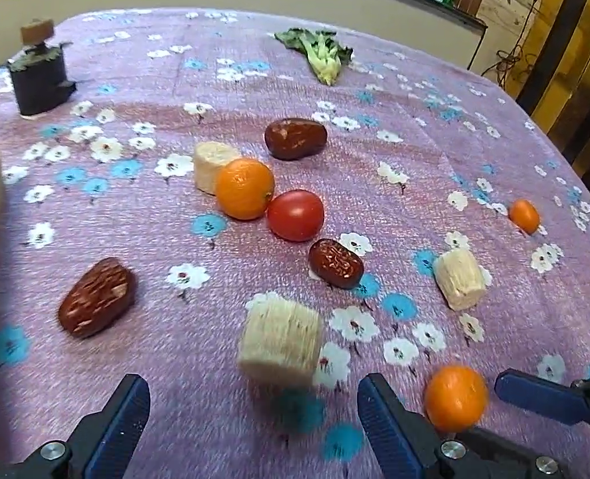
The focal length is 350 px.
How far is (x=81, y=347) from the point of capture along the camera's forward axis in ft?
0.451

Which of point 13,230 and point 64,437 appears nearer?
point 64,437

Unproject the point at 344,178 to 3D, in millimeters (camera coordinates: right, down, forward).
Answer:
(37, -46, 260)

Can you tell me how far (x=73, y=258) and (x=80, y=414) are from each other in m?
0.089

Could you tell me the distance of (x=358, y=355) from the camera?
0.169m

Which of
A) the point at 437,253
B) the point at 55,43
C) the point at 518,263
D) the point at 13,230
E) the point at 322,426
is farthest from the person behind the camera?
the point at 55,43

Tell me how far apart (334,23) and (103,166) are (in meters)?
1.215

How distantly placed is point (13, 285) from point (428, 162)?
33.3 centimetres

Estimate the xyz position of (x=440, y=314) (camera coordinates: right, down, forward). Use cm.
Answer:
(9.0, 4.3, 19.9)

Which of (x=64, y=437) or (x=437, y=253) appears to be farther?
(x=437, y=253)

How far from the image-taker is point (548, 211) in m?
0.339

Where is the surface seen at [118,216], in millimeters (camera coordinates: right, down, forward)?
(-105, -16, 193)

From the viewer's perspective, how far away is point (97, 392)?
0.414 feet

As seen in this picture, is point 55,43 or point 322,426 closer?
point 322,426

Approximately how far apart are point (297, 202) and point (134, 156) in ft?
0.418

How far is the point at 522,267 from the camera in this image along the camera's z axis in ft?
0.835

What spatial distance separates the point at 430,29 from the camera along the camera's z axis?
114.7 cm

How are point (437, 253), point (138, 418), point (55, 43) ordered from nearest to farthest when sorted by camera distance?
point (138, 418), point (437, 253), point (55, 43)

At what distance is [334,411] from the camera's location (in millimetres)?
147

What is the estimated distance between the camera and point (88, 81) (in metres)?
0.304

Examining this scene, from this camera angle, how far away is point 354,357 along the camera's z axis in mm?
168

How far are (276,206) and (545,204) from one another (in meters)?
0.351

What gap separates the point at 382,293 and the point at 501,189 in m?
0.232
